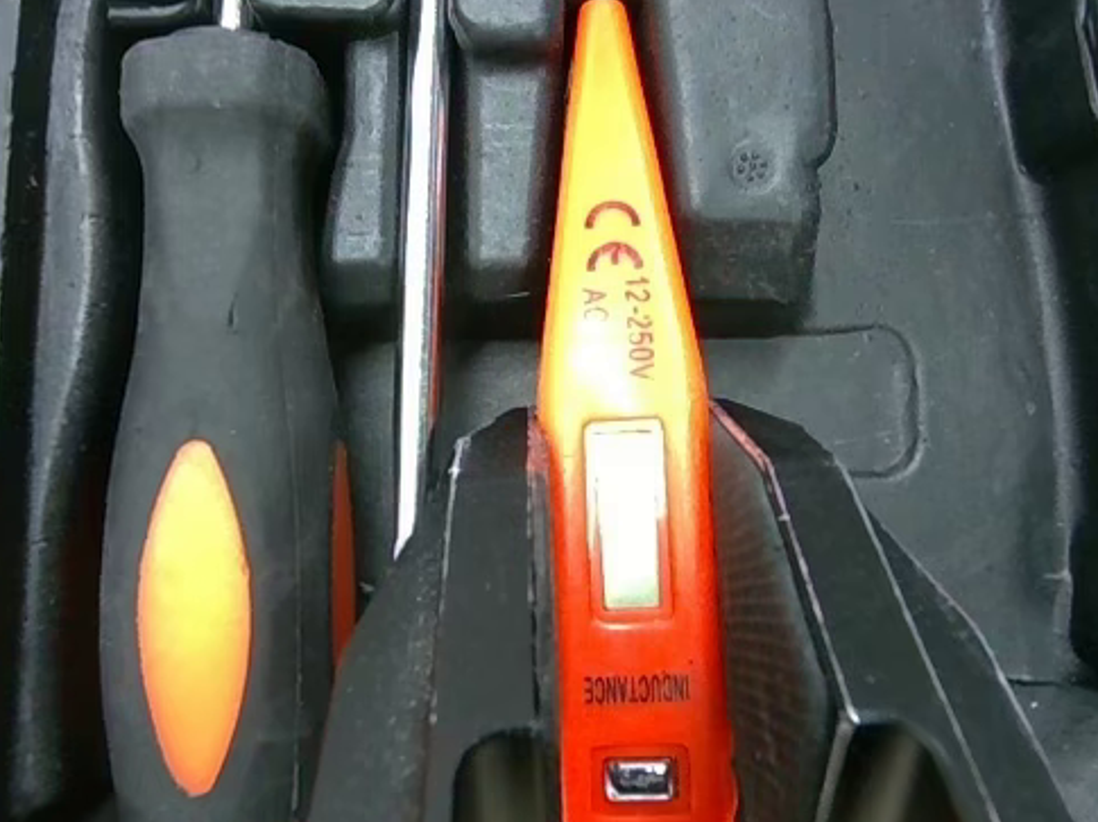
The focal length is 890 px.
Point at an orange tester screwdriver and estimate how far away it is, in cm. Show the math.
Position in the image: (616, 302)
Edge pixels: (532, 419), (708, 408)
Span in the image = sqrt((708 - 532)^2 + (419 - 408)^2) = 176 px
Actual span: about 1.8 cm
Depth = focal length * actual span / span in the image = 890 * 1.8 / 176 = 9.1 cm
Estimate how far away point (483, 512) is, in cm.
7.3
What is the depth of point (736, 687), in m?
0.08
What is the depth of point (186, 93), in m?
0.09
